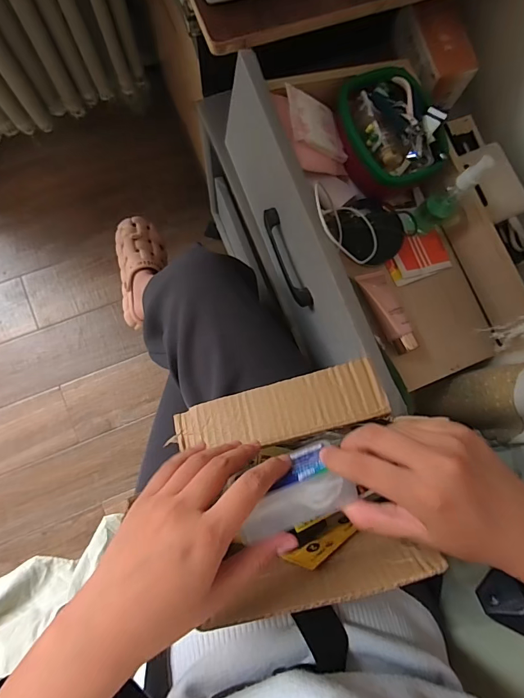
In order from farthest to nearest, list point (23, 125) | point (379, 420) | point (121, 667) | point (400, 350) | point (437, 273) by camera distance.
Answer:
point (23, 125)
point (437, 273)
point (400, 350)
point (379, 420)
point (121, 667)

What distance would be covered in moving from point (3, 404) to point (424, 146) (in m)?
1.012

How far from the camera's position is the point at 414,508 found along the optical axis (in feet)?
0.680

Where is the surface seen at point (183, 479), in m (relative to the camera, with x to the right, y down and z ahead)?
(-0.050, 0.082, 0.243)

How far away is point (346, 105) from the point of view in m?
0.497

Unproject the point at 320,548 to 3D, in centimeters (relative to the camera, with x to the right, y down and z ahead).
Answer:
(4.5, 15.4, 29.7)

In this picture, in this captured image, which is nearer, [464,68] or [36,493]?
[464,68]

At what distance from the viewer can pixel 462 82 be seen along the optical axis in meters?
0.551

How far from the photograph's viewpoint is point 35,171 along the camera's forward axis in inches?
39.17

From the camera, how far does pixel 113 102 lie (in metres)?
0.938

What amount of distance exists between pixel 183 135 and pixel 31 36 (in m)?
0.384

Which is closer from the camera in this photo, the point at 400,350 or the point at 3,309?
the point at 400,350

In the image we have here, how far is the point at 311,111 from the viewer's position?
1.604 feet

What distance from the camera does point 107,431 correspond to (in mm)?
941

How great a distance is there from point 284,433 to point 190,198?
2.997ft

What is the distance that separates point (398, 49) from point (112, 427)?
94.4cm

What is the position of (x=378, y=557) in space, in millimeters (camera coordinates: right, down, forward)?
(85, 153, 281)

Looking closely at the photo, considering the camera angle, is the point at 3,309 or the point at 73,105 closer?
the point at 73,105

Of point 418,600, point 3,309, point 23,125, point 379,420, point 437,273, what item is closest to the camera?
point 379,420

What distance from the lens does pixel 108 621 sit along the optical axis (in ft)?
0.644

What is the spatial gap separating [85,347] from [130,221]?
342 millimetres

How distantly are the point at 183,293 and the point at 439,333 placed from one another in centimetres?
35.1

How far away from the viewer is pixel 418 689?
25.6 cm
